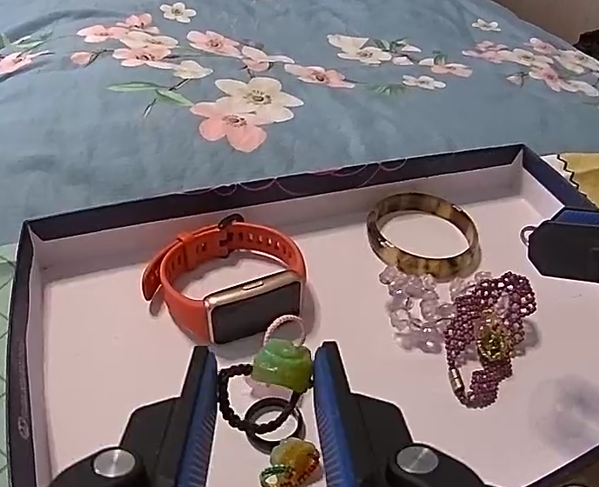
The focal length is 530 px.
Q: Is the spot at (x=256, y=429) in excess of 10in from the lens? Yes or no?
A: No.
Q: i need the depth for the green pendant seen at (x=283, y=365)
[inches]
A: 5in.
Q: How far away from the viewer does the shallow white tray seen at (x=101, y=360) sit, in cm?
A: 21cm.
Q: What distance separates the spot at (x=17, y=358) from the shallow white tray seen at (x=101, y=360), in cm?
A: 4cm.
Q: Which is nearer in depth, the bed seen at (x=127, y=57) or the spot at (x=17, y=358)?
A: The spot at (x=17, y=358).
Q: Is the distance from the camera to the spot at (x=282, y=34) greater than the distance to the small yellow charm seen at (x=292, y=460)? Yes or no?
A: Yes.
